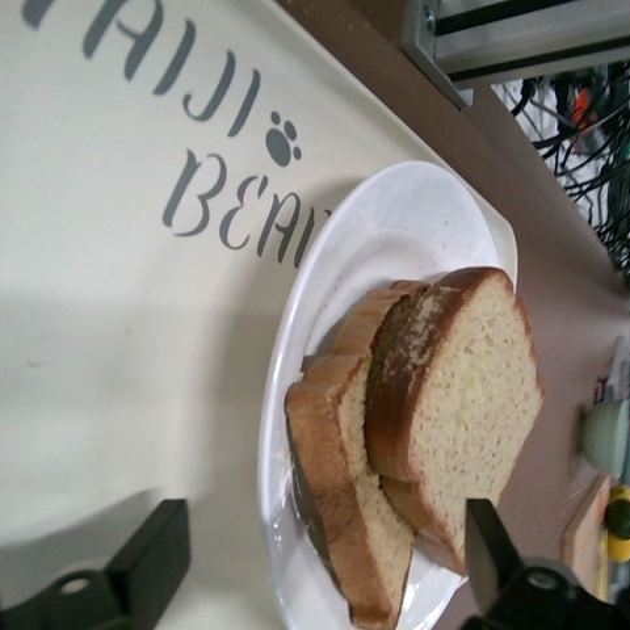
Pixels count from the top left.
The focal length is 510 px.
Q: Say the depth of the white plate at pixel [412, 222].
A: 24.6 centimeters
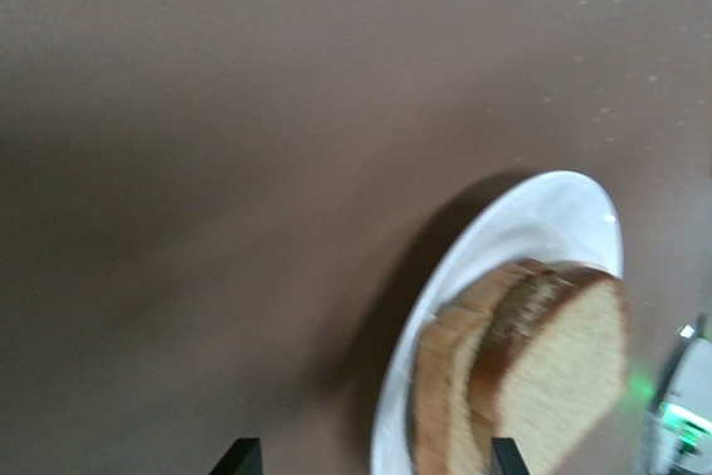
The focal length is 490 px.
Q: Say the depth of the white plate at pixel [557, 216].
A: 26.9 centimeters
